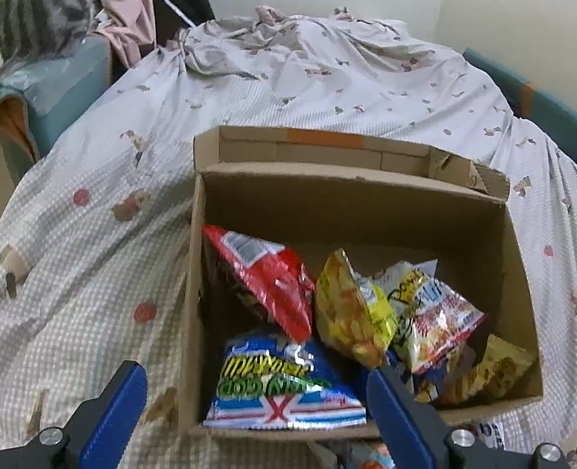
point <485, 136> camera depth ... 70 cm
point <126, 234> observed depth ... 36 cm
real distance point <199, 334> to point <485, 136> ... 79 cm
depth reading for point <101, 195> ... 38 cm
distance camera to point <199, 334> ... 23 cm
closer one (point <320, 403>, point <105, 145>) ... point <320, 403>
